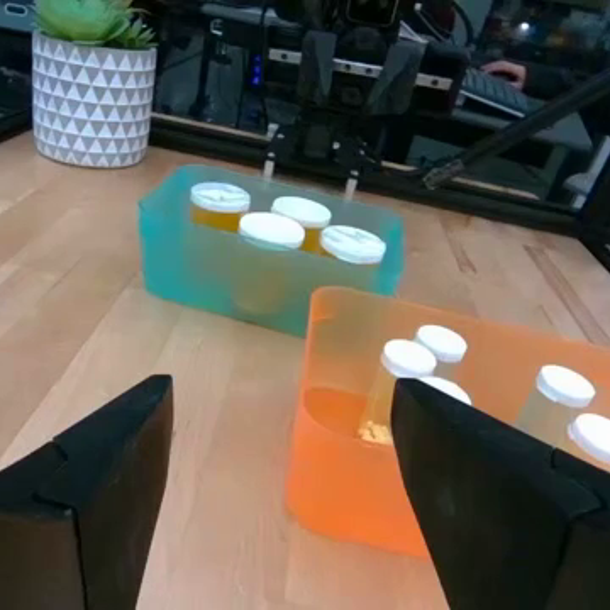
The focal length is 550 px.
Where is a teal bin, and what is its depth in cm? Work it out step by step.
Location: (209, 271)
Opposite edges: (139, 220), (395, 286)
Size in the image = √((395 − 139)² + (286 − 220)²) = 264 px
Physical size ≈ 17.6 cm
Depth = focal length × physical size ÷ size in the image = 550 × 17.6 ÷ 264 = 36.7 cm
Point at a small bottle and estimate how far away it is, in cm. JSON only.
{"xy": [563, 392], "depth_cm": 27.0}
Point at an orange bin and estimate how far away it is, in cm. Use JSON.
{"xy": [349, 502], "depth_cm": 23.5}
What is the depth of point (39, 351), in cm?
33.1
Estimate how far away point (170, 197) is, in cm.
41.1
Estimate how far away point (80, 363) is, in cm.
32.8
